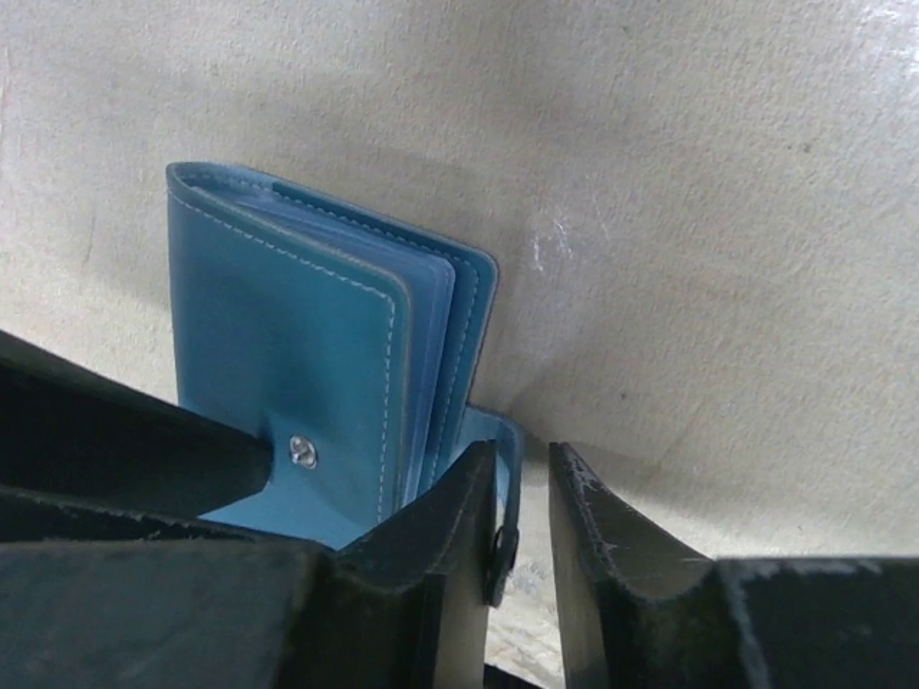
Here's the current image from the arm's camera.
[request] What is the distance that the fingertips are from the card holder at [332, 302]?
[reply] The card holder at [332, 302] sits 5.7 centimetres from the gripper's fingertips.
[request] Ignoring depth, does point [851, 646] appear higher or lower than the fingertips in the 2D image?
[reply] In the 2D image, point [851, 646] appears lower than the fingertips.
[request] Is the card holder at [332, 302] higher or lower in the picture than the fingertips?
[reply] The card holder at [332, 302] is higher in the picture.
